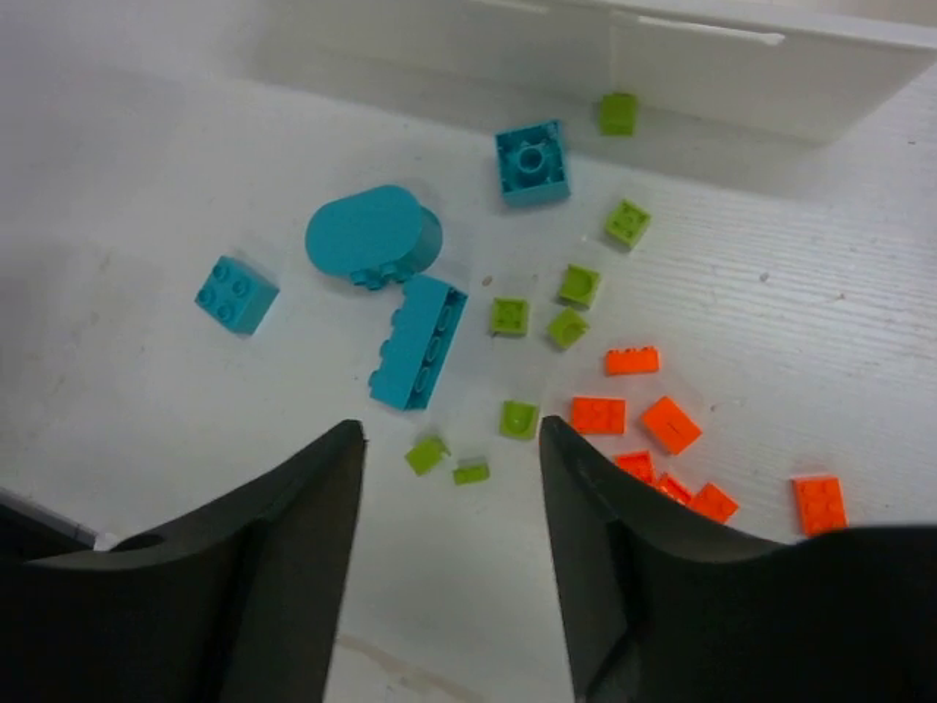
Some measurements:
Does the width of the stray green brick near (625, 226) exceed 3 cm? Write 1 for yes and 0 for no. -> 0
In the real world, how wide is the lime-green lego near (620, 106) in centimeters? Tell me briefly. -> The width across the lime-green lego near (620, 106) works out to 1.7 cm.
please estimate depth for the stray green brick near (625, 226)
(in centimeters) Tell me briefly. -> The z-distance from the camera to the stray green brick near (625, 226) is 26.7 cm.
Depth estimate for the lime-green brick near (580, 281), please. (in centimeters) Tell me briefly. -> The camera sees the lime-green brick near (580, 281) at a depth of 27.5 cm.
What distance separates the lime-green lego near (620, 106) from the camera in centimeters? Tell me briefly. -> The lime-green lego near (620, 106) appears at a camera distance of 26.7 cm.
